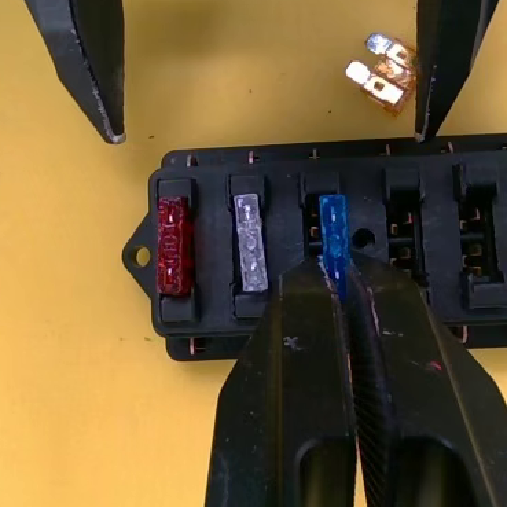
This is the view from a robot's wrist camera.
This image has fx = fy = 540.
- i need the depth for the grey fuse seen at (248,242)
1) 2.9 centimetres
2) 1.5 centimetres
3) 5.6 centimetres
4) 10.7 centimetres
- 4
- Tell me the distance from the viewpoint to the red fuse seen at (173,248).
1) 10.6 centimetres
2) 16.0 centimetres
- 1
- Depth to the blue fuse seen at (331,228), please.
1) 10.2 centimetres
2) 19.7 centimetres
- 1
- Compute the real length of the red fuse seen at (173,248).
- 1.9 centimetres
